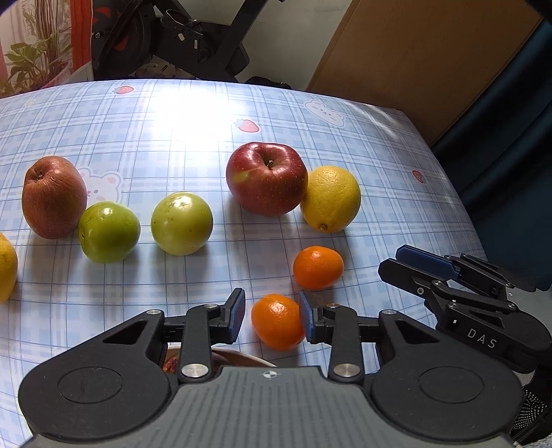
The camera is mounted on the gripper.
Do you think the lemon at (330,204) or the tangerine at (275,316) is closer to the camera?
the tangerine
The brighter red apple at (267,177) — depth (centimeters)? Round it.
19 centimeters
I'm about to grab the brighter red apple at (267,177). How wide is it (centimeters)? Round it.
7 centimeters
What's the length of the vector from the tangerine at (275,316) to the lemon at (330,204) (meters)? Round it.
0.10 meters
